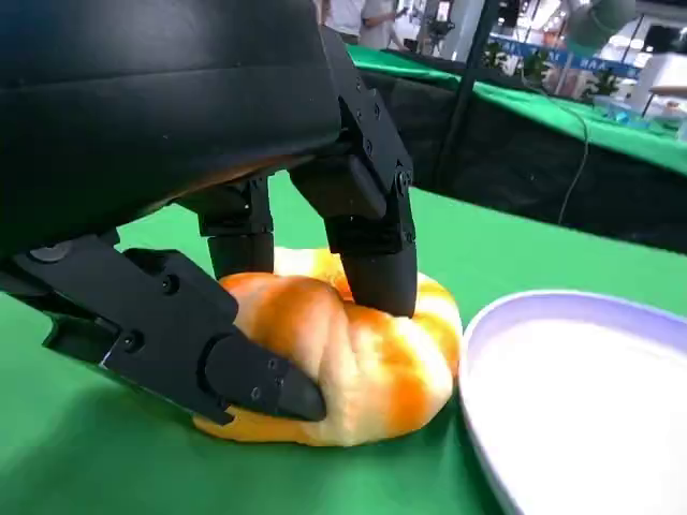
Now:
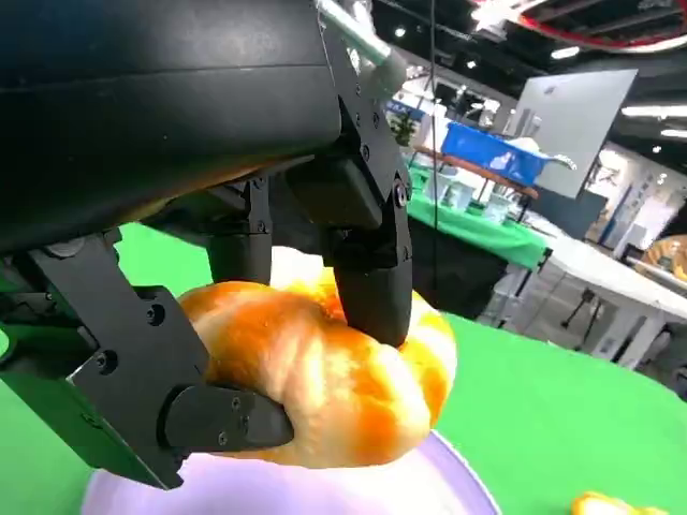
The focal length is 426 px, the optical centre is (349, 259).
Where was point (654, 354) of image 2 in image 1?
out of view
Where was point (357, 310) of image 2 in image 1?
moved
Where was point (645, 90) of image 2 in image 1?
out of view
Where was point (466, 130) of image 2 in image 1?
out of view
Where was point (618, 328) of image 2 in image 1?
out of view
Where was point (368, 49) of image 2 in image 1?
out of view
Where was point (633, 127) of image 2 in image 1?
out of view
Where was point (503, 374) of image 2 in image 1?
out of view
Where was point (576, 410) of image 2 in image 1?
out of view
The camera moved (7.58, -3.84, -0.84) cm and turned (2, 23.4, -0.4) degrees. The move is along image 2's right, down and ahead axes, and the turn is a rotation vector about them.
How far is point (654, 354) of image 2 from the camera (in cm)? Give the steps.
Same point in image 1: out of view, so can't triangulate
Depth by eye ≈ 245.6 cm
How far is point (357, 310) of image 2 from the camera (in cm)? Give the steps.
Same point in image 1: it moved, so can't triangulate
Depth by eye ≈ 12.9 cm
